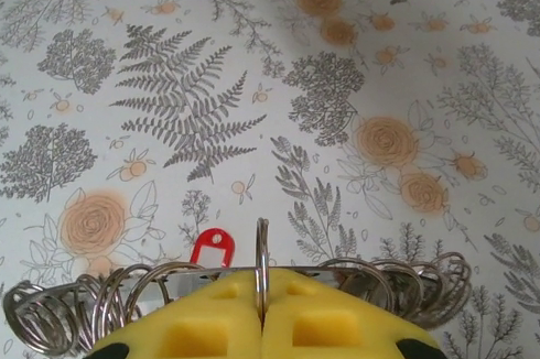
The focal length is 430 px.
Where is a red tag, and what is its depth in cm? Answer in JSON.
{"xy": [214, 241], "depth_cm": 25.1}
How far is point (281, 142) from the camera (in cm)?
29.1
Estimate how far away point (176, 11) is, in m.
0.36
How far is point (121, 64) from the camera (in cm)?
33.1
